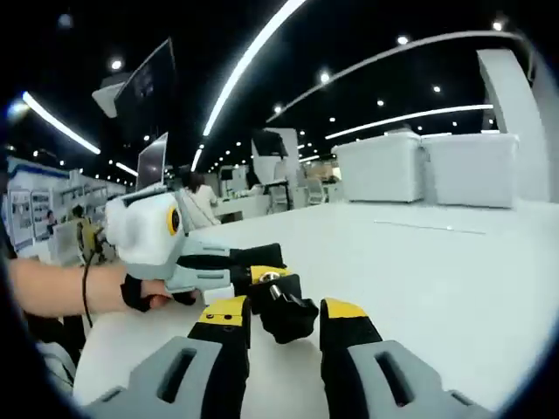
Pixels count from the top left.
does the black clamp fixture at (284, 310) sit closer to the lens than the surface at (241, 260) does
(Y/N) Y
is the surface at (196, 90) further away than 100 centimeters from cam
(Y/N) Y
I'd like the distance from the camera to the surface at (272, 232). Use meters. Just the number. 0.475
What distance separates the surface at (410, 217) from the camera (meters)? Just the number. 0.414
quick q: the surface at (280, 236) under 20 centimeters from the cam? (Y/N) N
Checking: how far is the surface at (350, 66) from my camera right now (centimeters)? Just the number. 217.8
